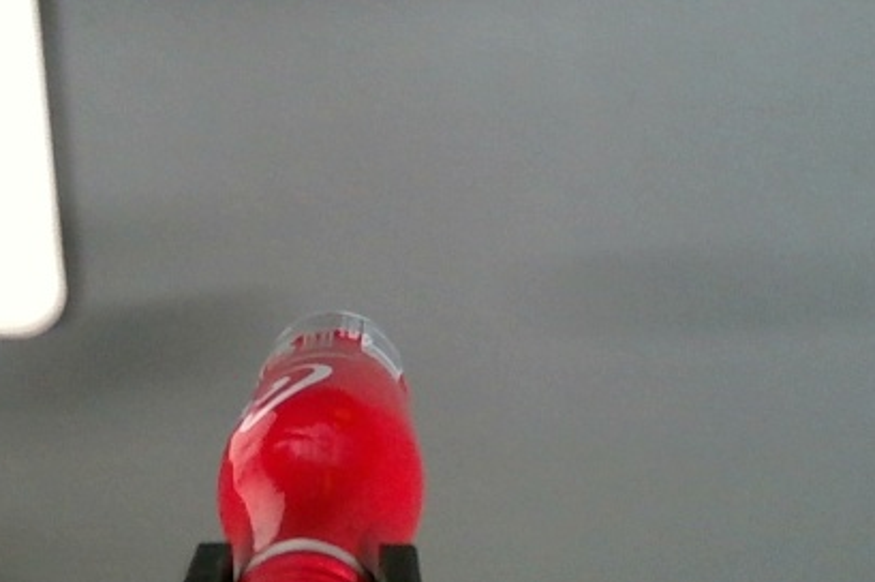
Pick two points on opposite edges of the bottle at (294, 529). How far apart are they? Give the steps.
Real span ≈ 4.0 cm
Edges: (223, 529), (413, 529)
Apparent span = 413 − 223 = 190 px
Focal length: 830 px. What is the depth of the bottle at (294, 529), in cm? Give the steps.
Distance from the camera = focal length × real span / apparent span = 830 × 4.0 / 190 = 17.5 cm
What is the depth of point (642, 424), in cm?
56.3
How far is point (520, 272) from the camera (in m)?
0.523
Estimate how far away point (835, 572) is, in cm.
61.3
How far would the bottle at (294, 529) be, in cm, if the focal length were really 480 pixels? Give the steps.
Distance from the camera = focal length × real span / apparent span = 480 × 4.0 / 190 = 10.1 cm
